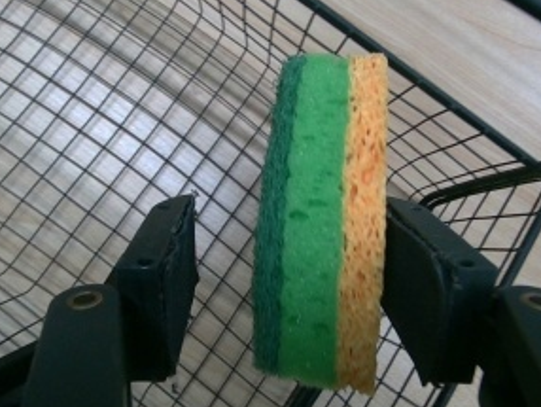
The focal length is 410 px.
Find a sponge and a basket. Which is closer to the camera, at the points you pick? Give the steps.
Sponge: pixel (318, 283), depth ≈ 9.5 cm
Basket: pixel (80, 110), depth ≈ 18.7 cm
Depths: 9.5 < 18.7
Answer: sponge
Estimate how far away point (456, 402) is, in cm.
18.1
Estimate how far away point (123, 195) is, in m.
0.18
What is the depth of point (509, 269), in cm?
11.5
